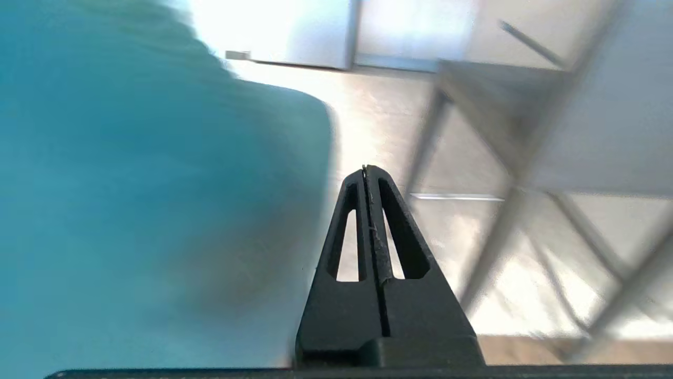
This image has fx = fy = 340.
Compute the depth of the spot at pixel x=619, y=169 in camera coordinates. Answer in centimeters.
48.7 cm from the camera.
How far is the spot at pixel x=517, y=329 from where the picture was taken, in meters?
About 0.945 m.
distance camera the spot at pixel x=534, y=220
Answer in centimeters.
The depth is 130.6 cm.
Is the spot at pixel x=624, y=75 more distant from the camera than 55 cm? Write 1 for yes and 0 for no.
0
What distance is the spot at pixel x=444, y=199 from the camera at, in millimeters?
It's about 1367 mm away.
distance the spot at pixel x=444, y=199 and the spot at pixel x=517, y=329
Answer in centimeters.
Roughly 55.6 cm in a straight line.
